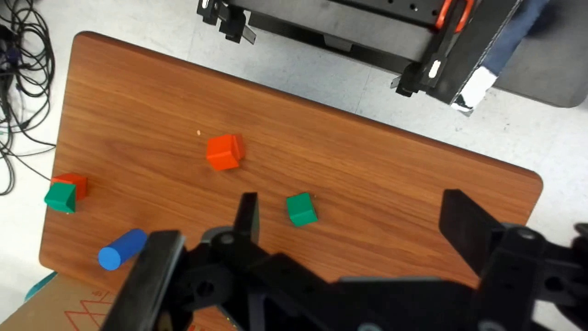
<question>In the wrist camera image, does the green block at 301,209 need to be moved right or left to be at the blue cylinder?</question>
<answer>left</answer>
<question>Hey, quick question: would the blue cylinder be too wide for the gripper if the fingers open to 1 cm?</question>
<answer>yes</answer>
<question>Is the green block at 301,209 thinner than 7 cm in width?</question>
<answer>yes</answer>
